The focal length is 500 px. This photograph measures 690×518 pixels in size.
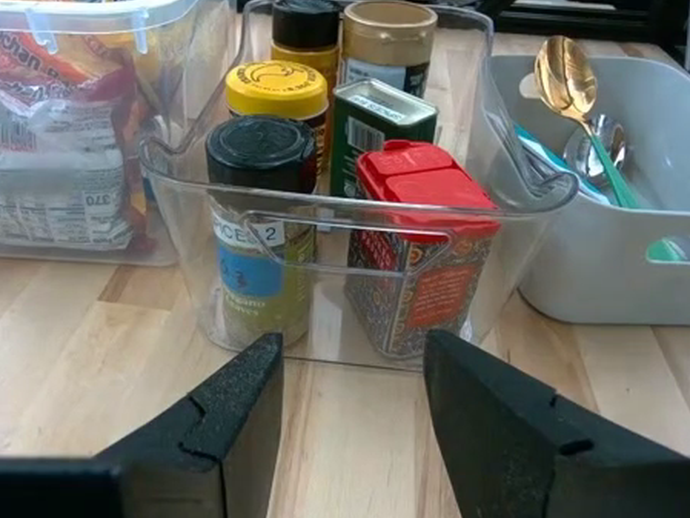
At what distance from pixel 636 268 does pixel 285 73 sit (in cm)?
19.5

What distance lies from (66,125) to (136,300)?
96 mm

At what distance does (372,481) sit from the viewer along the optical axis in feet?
0.664

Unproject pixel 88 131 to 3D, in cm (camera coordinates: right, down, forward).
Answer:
(-12.2, -6.0, 22.7)

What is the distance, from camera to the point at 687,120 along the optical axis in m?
0.352

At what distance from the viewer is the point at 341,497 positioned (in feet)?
0.645

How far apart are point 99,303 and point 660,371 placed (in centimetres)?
29.2

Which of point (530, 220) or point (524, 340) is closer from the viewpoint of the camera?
point (530, 220)

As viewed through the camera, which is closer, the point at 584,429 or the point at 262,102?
the point at 584,429

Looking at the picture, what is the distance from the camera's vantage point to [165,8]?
0.622 ft

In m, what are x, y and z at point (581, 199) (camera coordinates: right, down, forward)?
(0.105, -0.027, 0.229)

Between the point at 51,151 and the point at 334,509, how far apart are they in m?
0.209

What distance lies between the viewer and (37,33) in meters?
0.178

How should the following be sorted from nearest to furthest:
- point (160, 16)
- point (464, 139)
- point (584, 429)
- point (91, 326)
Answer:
1. point (584, 429)
2. point (160, 16)
3. point (91, 326)
4. point (464, 139)

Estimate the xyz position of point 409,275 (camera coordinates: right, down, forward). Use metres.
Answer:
(0.026, 0.007, 0.205)

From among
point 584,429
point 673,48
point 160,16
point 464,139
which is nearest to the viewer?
point 584,429

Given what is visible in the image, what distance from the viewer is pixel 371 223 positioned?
0.186 metres

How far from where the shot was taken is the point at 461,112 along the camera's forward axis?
1.506ft

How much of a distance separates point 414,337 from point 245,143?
0.115m

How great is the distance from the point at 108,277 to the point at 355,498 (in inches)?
7.15

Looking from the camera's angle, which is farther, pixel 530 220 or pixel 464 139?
pixel 464 139

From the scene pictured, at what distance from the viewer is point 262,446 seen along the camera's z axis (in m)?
0.082

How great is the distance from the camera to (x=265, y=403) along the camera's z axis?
0.268ft
